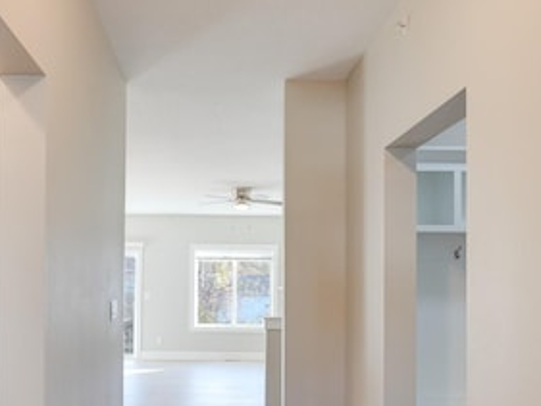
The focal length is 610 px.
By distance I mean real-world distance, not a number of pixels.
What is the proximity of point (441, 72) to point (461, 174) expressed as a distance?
1592mm

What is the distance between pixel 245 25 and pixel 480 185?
1616mm

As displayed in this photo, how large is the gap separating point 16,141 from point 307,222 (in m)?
2.37

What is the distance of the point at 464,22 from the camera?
231 centimetres

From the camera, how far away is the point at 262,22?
3.21m

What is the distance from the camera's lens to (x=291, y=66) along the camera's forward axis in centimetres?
388

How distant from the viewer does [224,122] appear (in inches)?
199

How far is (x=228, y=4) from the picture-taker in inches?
118

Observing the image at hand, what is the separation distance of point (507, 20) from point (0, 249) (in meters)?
1.75

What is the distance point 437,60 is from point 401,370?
58.7 inches

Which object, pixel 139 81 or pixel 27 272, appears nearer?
pixel 27 272

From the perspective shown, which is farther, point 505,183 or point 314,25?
point 314,25

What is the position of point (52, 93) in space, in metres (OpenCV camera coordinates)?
(-0.77, -0.38, 2.14)

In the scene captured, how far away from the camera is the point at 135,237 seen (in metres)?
10.9

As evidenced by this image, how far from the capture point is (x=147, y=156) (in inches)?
246

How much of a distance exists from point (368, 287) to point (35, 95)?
2.14 metres

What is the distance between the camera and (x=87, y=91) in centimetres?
276

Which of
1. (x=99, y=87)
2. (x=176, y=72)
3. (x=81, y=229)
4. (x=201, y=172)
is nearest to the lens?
(x=81, y=229)

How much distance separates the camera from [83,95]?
2.67m

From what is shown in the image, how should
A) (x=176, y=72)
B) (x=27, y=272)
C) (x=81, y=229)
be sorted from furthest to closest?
(x=176, y=72) > (x=81, y=229) > (x=27, y=272)

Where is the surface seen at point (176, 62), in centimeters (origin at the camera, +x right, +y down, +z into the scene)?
(-58, -82, 372)

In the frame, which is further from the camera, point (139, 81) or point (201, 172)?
point (201, 172)

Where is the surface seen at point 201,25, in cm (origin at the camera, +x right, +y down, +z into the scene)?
(-37, -89, 322)
